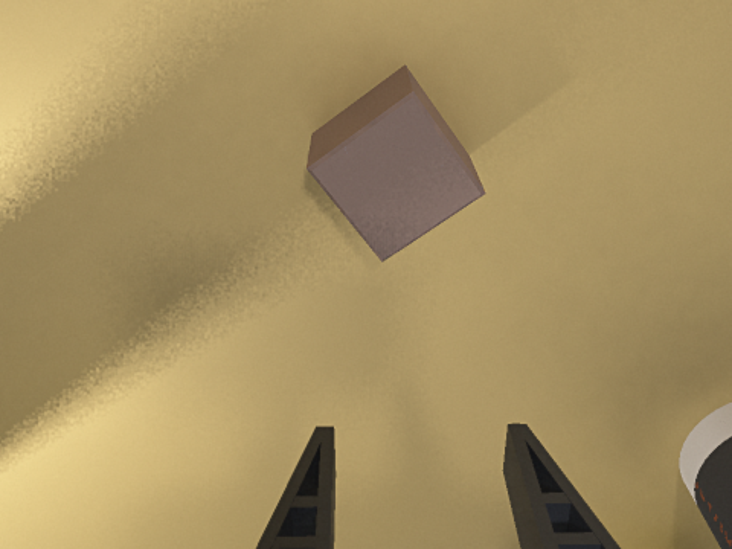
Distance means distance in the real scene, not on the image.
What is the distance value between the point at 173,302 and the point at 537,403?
5.48 inches

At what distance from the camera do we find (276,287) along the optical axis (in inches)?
10.46

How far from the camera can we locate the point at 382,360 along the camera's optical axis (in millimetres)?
280

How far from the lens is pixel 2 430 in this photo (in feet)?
0.96

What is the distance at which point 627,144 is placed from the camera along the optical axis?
0.24 m

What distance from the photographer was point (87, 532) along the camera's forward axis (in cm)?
31.6

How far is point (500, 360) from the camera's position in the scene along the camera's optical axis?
11.05 inches

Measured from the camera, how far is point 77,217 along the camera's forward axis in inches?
9.95

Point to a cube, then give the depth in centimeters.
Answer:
[392, 165], 20.9 centimeters

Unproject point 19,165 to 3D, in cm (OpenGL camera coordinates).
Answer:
(-11.1, 3.5, -24.4)

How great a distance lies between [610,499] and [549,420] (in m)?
0.05

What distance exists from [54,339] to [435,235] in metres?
0.14

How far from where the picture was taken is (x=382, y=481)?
0.31 m

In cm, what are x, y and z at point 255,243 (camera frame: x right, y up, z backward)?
(-3.7, 1.1, -25.8)

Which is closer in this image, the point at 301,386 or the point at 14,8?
the point at 14,8

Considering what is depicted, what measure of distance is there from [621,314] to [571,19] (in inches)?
4.13
